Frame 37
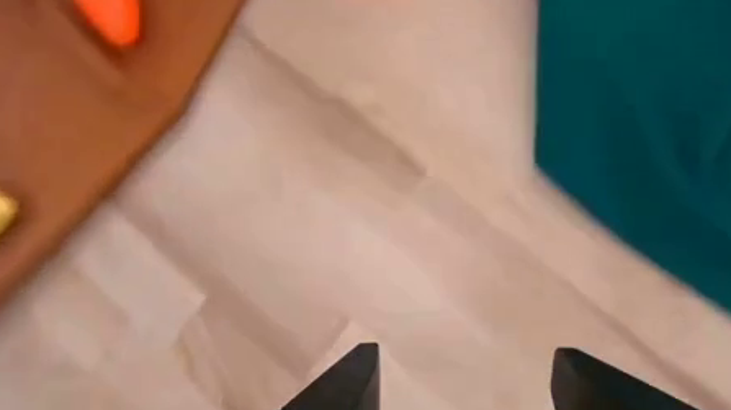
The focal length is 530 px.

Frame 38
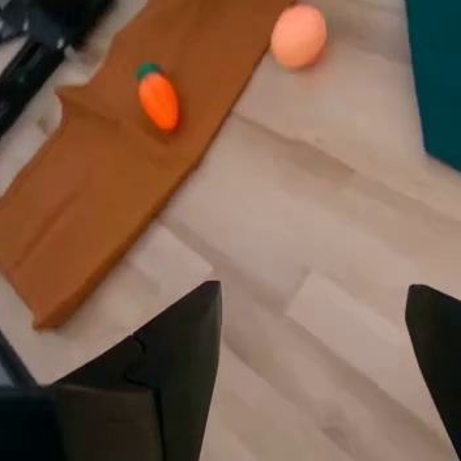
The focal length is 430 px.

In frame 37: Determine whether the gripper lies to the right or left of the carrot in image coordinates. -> right
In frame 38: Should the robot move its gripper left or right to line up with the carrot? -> left
